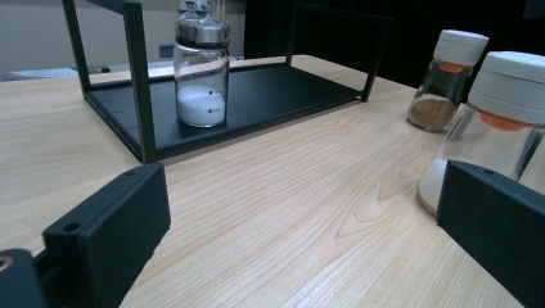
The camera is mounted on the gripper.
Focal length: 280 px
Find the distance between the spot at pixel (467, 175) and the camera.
About 3.2 in from the camera.
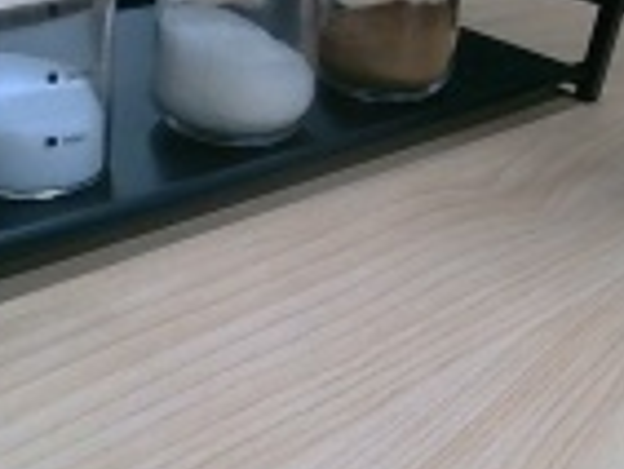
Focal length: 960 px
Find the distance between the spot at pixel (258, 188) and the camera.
About 14.9 in from the camera.
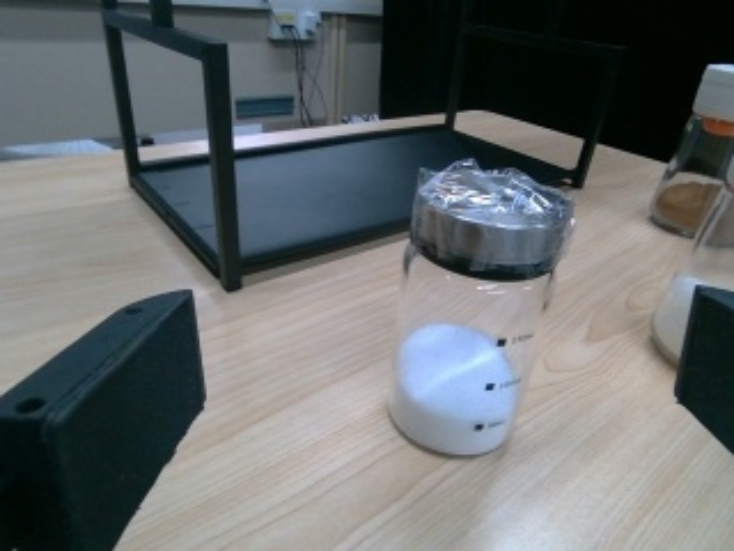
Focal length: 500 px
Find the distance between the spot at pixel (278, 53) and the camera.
About 66.7 in from the camera.
